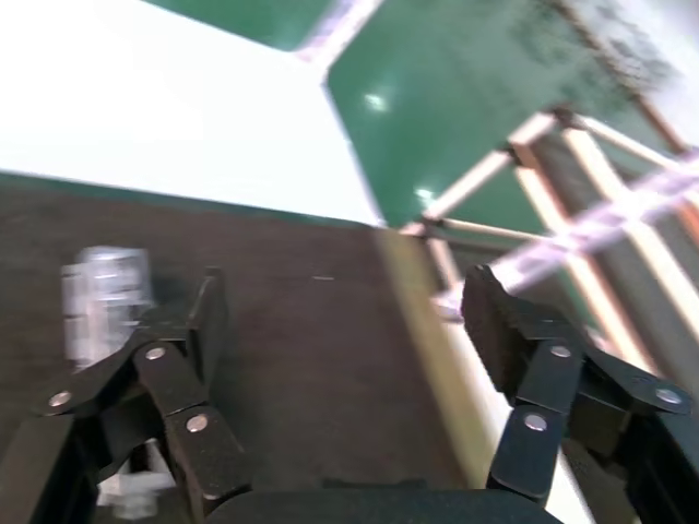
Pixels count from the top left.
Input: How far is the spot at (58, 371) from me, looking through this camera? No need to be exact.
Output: Roughly 21 centimeters.
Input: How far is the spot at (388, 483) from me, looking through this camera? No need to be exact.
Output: Roughly 29 centimeters.
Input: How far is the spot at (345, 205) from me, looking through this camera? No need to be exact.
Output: Roughly 62 centimeters.
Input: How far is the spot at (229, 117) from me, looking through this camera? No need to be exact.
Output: Roughly 58 centimeters.
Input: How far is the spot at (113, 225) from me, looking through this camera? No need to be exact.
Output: Roughly 27 centimeters.
